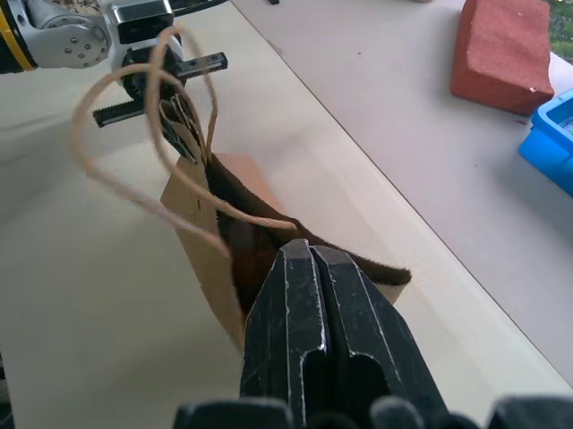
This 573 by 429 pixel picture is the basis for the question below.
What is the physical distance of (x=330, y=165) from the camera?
1.293ft

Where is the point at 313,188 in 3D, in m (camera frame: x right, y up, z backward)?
(0.033, 0.028, -0.379)

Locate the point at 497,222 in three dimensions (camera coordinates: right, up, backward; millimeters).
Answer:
(225, -9, -367)

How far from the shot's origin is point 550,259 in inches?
13.75

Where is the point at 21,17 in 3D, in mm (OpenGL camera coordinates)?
(-221, 167, -296)

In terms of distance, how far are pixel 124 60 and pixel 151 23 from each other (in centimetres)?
4.1

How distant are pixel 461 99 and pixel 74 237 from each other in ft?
1.593

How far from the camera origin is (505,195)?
0.387 metres

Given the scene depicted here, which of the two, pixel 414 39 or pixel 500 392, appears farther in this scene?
pixel 414 39

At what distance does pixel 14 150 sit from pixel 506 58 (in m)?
0.594

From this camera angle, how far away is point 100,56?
0.341 m

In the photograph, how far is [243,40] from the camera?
0.479 meters

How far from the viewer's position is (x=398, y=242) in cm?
35.0

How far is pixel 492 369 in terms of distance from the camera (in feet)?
0.950

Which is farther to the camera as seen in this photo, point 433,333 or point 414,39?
point 414,39

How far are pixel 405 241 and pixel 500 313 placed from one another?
0.103 meters

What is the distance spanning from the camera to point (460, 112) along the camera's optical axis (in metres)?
0.453

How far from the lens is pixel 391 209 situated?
1.216 ft

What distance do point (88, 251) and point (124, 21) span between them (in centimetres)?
19.8

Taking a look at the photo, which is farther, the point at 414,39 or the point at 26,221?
the point at 414,39

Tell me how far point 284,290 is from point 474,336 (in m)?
0.301
